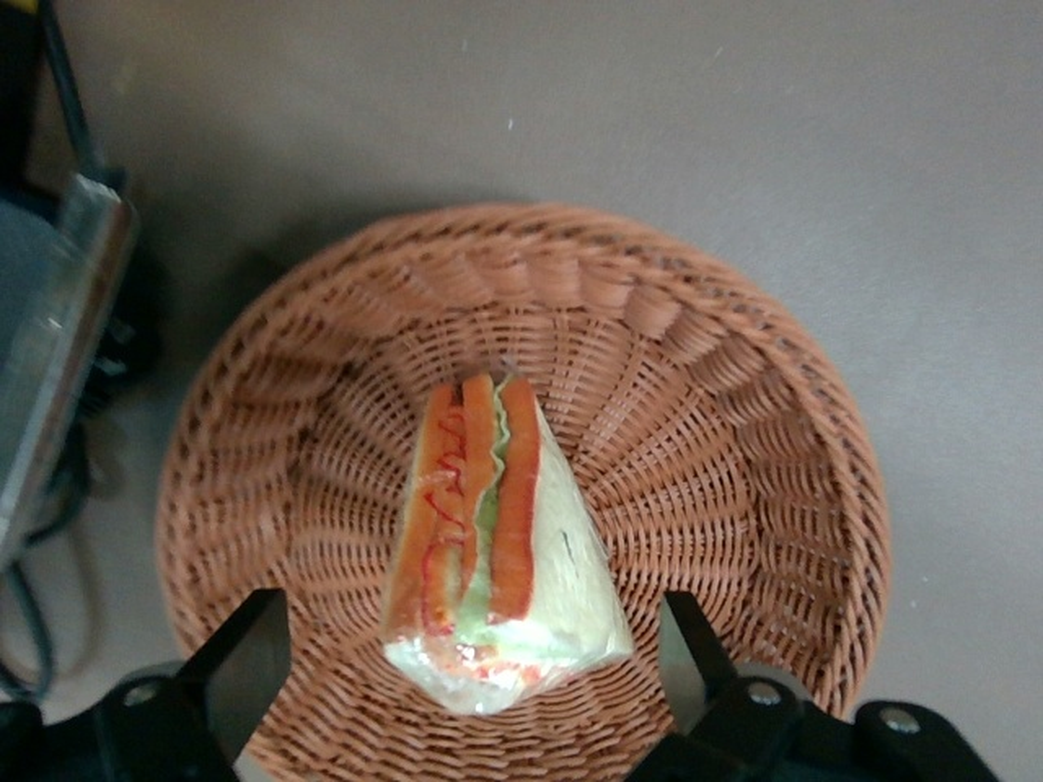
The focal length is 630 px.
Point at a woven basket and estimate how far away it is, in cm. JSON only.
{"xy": [708, 427], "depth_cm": 27.4}
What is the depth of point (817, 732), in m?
0.102
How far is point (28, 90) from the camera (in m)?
0.266
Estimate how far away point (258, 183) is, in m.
0.272
